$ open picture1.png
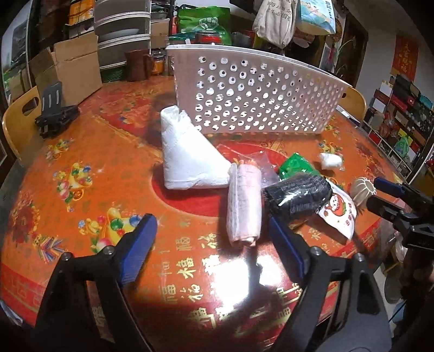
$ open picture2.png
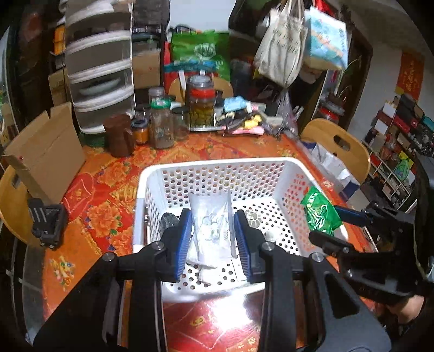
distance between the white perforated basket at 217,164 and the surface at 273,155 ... 32.0 cm.
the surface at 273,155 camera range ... 54.5 cm.
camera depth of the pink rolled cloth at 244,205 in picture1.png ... 11.9 cm.
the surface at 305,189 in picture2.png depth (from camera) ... 29.5 cm.
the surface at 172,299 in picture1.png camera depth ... 9.5 cm.
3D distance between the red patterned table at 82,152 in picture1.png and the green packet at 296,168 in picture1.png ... 30.7 cm.
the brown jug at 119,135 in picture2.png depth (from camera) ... 42.0 cm.
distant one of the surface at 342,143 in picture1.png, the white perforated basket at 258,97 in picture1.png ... The surface at 342,143 in picture1.png.
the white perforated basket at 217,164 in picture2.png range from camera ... 29.6 cm.
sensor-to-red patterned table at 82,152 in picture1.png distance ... 19.9 cm.
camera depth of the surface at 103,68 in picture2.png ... 33.6 cm.
